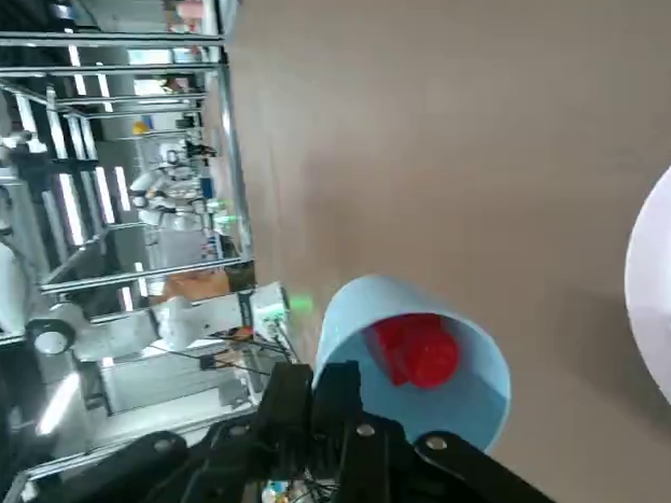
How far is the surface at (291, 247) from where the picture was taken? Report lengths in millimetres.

1169 millimetres

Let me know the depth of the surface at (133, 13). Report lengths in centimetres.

566.2 centimetres

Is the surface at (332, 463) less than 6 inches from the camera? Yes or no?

yes

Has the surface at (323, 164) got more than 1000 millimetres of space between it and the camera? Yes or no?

no

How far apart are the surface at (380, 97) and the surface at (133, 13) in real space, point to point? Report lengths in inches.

259.8 inches

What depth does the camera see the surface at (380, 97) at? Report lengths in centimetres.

51.2 centimetres

